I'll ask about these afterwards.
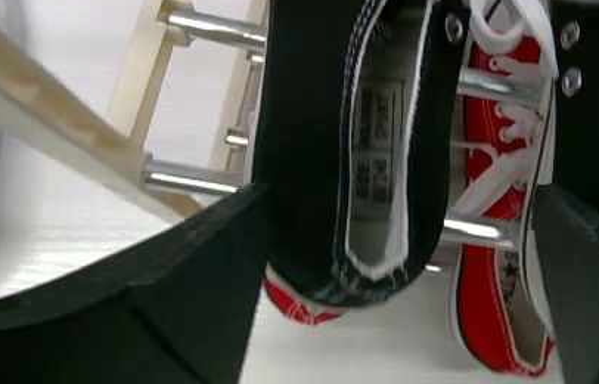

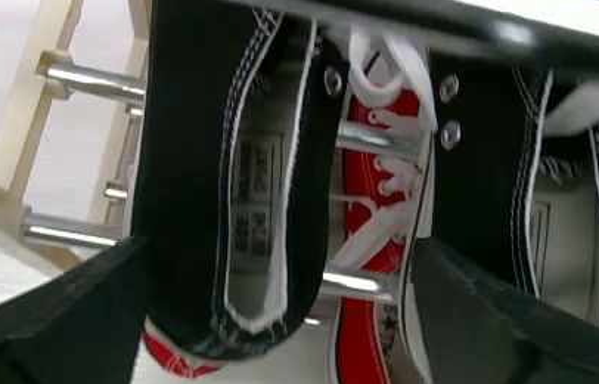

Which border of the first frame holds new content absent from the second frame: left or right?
left
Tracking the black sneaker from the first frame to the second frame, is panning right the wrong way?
yes
